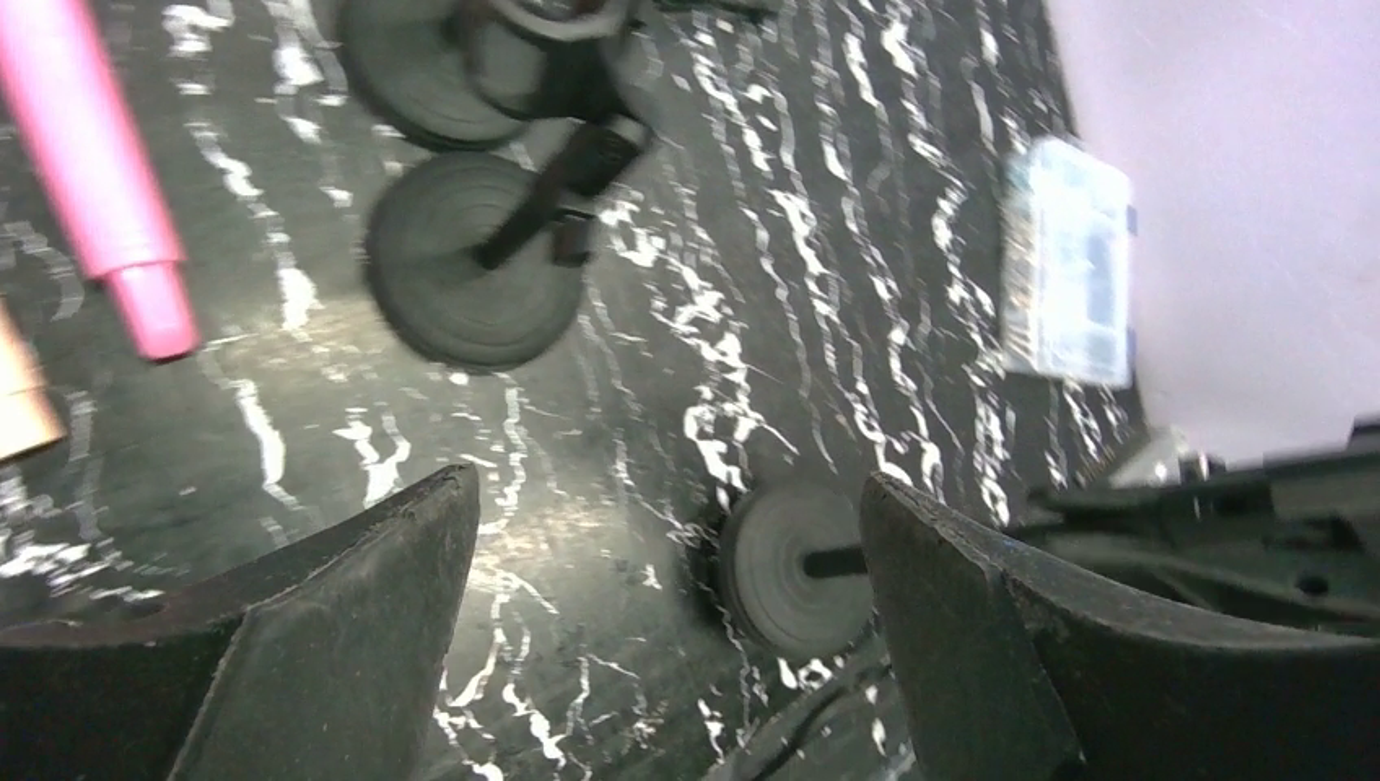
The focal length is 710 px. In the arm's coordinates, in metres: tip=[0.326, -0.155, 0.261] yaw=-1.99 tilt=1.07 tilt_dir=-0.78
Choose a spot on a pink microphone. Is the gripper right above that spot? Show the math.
Pink microphone: at (78, 134)
Where the gripper would land: (410, 468)
Error right in the image ~ -0.134 m
Error up in the image ~ 0.129 m
Image right, in the arm's axes = (cos(yaw), sin(yaw)) = (cos(-1.99), sin(-1.99)) = (-0.407, -0.913)
Image up, in the arm's axes = (-sin(yaw), cos(yaw)) = (0.913, -0.407)
Move = error right * image right + error up * image up = -0.134 * (-0.407, -0.913) + 0.129 * (0.913, -0.407) = (0.172, 0.070) m
Goal = tip + move = (0.326, -0.155) + (0.172, 0.070) = (0.498, -0.085) m
Length of the move = sqrt(0.172**2 + 0.070**2) = 0.186 m
Lined up (within 0.02 m)? 0.186 >= 0.02, so no
